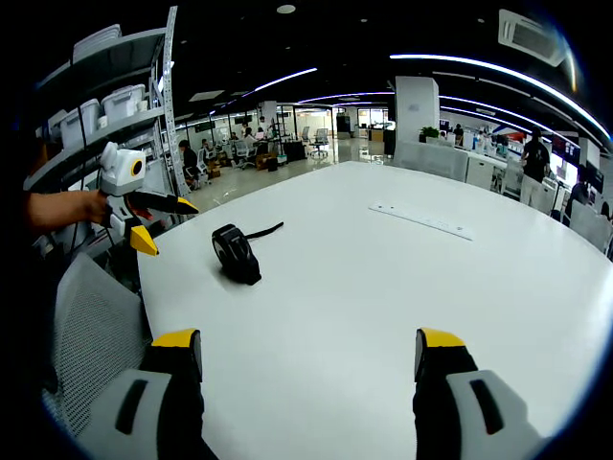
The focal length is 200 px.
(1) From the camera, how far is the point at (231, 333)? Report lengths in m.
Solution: 0.238
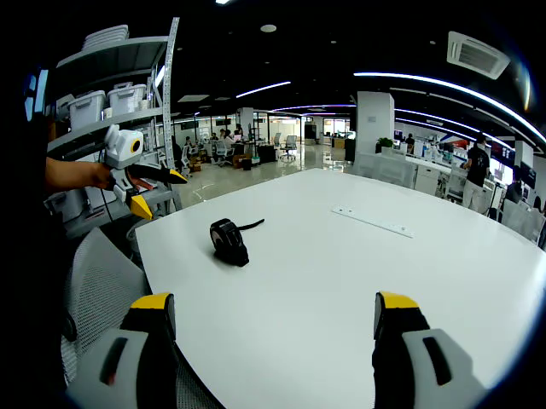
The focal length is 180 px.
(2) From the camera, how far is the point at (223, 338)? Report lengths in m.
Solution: 0.212
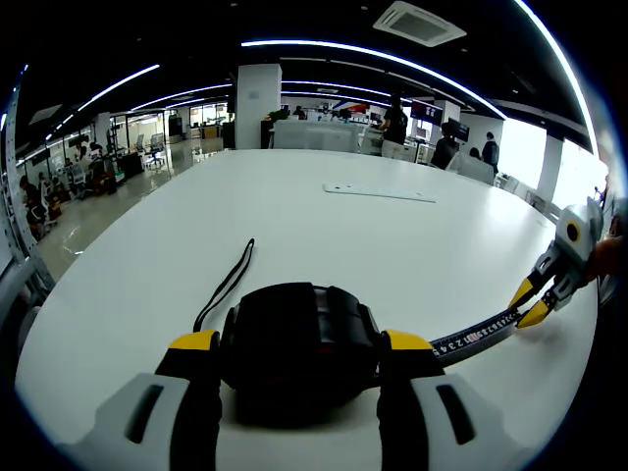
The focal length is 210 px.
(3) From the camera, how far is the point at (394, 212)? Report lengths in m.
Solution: 0.375
